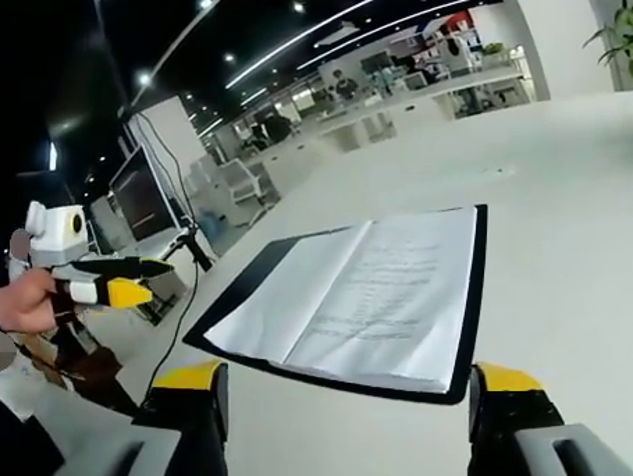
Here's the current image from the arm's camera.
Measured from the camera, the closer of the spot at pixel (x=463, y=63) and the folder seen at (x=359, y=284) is the folder seen at (x=359, y=284).
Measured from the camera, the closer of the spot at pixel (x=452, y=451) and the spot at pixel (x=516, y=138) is the spot at pixel (x=452, y=451).
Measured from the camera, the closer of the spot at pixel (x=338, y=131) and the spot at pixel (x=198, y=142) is the spot at pixel (x=338, y=131).
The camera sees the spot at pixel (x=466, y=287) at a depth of 27.6 cm.
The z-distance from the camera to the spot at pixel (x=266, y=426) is 25.3 cm.
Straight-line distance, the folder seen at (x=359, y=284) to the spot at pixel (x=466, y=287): 14.1 cm.
